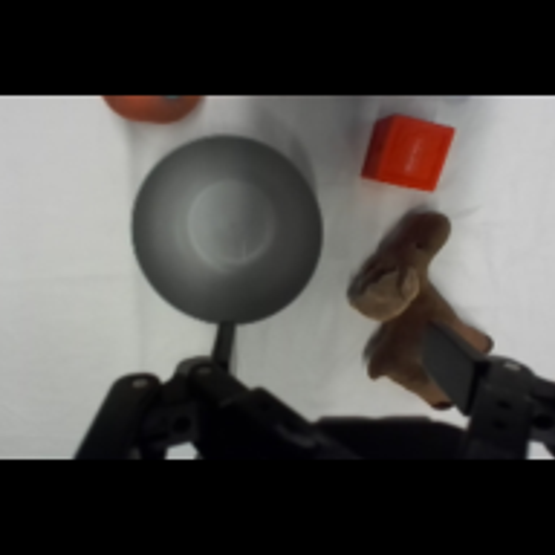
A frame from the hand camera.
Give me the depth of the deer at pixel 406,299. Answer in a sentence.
Relative to the camera, the deer at pixel 406,299 sits at a depth of 332 mm.
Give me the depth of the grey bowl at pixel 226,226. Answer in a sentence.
Relative to the camera, the grey bowl at pixel 226,226 sits at a depth of 369 mm.
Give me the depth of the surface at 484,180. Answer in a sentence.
Relative to the camera, the surface at 484,180 sits at a depth of 370 mm.
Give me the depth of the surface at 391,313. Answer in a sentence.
Relative to the camera, the surface at 391,313 sits at a depth of 348 mm.
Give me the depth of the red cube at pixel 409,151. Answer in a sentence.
Relative to the camera, the red cube at pixel 409,151 sits at a depth of 312 mm.
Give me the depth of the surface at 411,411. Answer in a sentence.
Relative to the camera, the surface at 411,411 sits at a depth of 451 mm.
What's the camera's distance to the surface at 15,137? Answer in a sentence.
The range from the camera to the surface at 15,137 is 346 mm.
